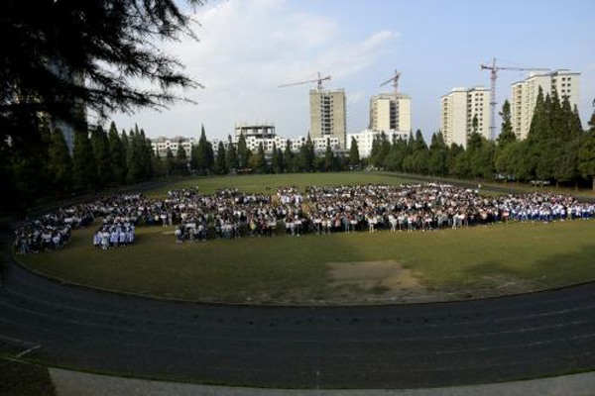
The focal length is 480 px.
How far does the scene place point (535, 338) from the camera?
39.0 ft

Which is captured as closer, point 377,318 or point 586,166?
point 377,318

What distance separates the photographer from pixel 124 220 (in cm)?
3178

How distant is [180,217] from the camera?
35.9 meters

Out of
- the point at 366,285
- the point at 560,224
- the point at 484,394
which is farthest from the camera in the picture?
the point at 560,224

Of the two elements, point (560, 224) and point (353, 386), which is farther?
point (560, 224)

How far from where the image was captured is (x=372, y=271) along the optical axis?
19656 mm

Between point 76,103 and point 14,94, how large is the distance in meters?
0.55

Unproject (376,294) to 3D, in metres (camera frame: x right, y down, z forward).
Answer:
(2.65, 3.25, 16.23)

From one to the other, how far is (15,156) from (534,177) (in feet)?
216

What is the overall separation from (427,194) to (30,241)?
32.1 metres

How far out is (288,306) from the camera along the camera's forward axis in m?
15.0

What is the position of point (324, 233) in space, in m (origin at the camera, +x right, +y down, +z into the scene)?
(1.73, 2.23, 30.59)

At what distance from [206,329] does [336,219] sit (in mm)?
18538

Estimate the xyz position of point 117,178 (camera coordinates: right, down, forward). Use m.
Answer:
(-25.68, -2.76, 68.81)

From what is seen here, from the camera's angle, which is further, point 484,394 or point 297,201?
point 297,201

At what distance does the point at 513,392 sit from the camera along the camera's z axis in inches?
347

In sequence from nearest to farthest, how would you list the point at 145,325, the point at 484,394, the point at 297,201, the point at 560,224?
the point at 484,394 < the point at 145,325 < the point at 560,224 < the point at 297,201

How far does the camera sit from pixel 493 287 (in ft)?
54.4

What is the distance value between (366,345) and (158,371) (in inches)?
193

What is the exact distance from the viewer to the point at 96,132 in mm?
5039

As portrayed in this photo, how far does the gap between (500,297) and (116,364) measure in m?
11.6

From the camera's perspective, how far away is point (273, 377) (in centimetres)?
995
